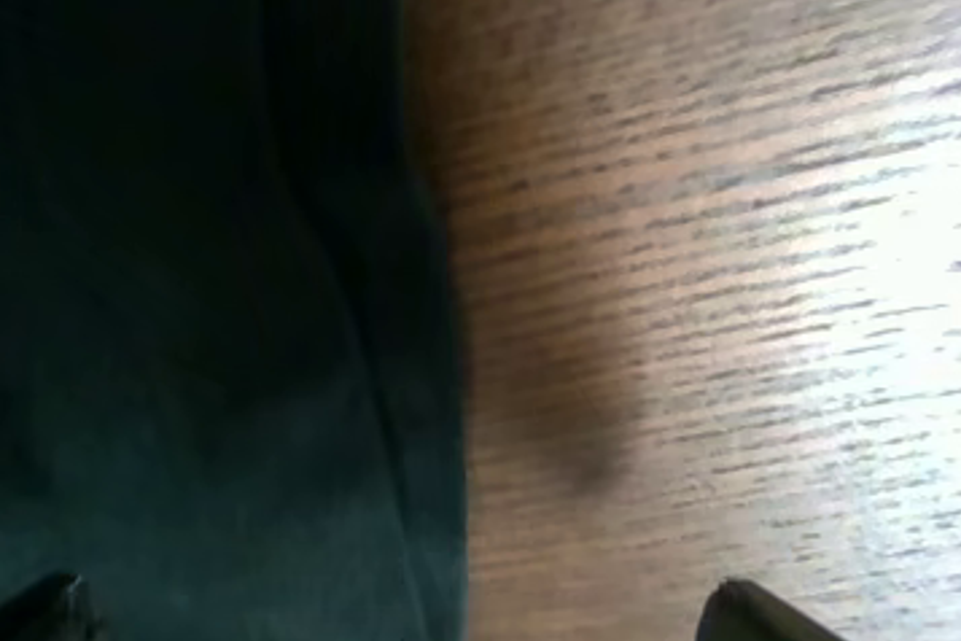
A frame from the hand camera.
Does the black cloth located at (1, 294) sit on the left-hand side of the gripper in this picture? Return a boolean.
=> True
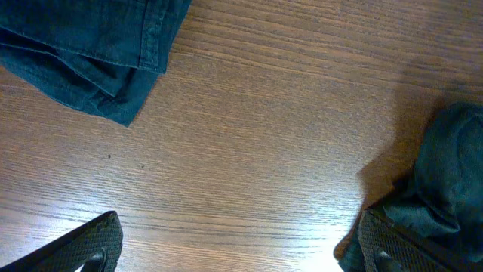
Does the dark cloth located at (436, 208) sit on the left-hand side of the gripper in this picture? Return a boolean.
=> False
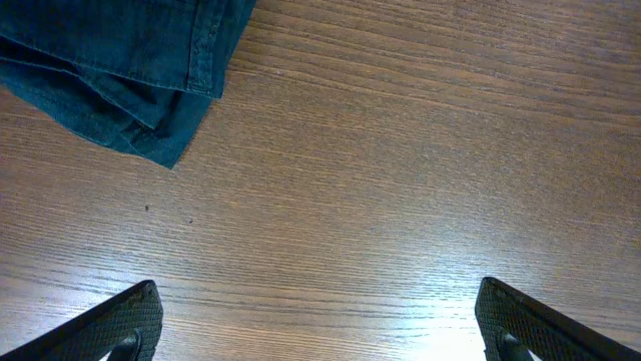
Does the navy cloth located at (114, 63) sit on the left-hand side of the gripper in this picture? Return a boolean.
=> True
